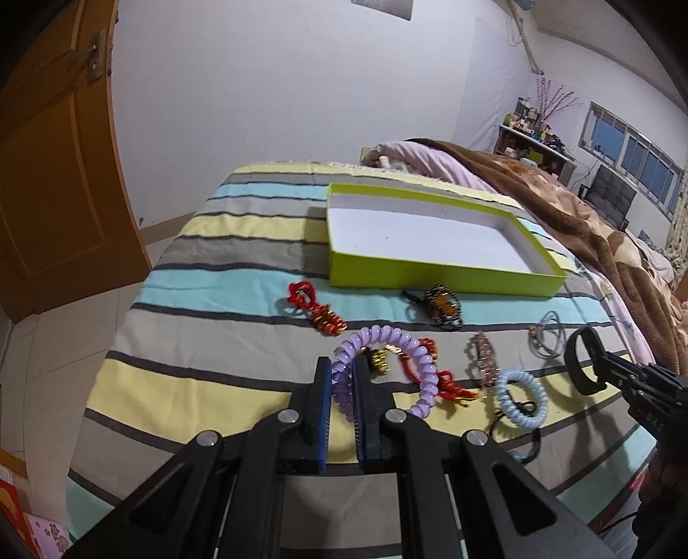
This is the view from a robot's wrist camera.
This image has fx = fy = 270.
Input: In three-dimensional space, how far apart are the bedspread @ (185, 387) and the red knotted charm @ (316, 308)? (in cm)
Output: about 10.8 cm
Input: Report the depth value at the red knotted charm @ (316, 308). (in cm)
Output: about 19.3 cm
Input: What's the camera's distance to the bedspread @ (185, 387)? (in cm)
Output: about 14.1 cm
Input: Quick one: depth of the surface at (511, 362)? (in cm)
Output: about 18.1 cm
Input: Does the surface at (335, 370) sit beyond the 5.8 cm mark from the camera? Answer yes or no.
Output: yes
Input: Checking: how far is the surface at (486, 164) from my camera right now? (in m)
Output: about 0.664 m
